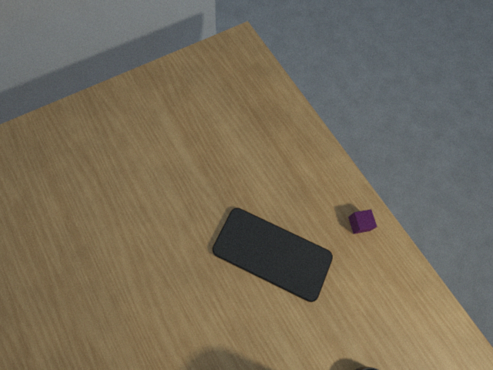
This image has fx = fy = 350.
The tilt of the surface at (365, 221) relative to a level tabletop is 0°.
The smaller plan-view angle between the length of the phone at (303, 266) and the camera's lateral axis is 25°.
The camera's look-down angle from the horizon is 69°.
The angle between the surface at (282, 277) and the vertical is 90°.
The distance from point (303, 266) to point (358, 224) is 9.3 centimetres.
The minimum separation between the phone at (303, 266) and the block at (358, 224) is 4.5 centimetres.
